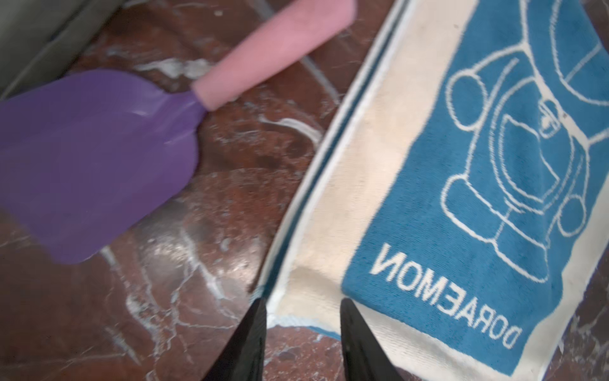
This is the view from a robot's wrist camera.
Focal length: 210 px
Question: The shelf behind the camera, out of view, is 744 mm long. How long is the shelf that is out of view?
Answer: The shelf is 744 mm long.

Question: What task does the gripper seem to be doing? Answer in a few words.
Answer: Handling or folding a towel

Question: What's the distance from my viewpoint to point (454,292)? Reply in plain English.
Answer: Approximately 0.200m.

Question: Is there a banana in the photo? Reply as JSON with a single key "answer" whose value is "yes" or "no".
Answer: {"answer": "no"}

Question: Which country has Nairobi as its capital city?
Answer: Nairobi is the capital of Kenya.

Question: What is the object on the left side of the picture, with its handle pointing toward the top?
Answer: It is a spatula with a purple blade and a pink handle.

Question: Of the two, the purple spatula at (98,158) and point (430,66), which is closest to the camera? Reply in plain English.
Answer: The purple spatula at (98,158), by the look of it.

